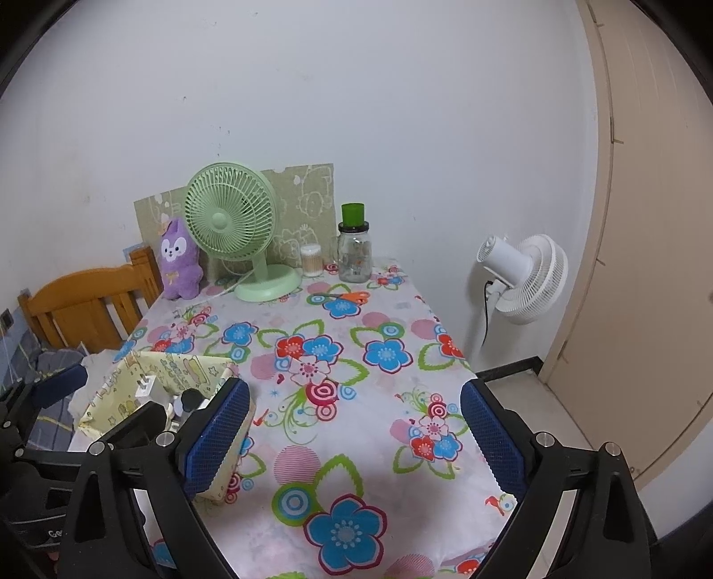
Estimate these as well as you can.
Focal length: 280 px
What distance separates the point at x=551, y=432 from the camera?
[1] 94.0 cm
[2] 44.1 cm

[1]

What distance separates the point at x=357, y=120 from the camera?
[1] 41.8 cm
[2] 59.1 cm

[2]

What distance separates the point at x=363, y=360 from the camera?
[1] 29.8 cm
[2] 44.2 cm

[2]

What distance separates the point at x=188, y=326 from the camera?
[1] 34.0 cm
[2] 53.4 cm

[2]

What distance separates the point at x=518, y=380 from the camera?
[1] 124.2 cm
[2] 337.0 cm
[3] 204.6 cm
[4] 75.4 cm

[1]

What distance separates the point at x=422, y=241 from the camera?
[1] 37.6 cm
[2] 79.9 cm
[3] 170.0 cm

[2]

